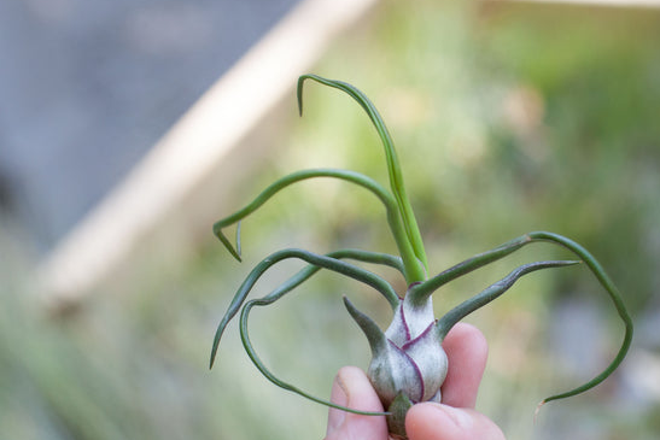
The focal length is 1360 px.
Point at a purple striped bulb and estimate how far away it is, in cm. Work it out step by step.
Pixel: (404, 358)
Edge pixels: (406, 436), (412, 286)
Span in pixels = √((412 − 406)² + (436 − 286)²) = 150 px
Real span ≈ 3.4 cm
Depth = focal length × real span / span in pixels = 1360 × 3.4 / 150 = 30.8 cm
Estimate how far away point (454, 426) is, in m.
0.311
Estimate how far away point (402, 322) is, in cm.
30.5
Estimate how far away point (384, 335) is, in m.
0.306
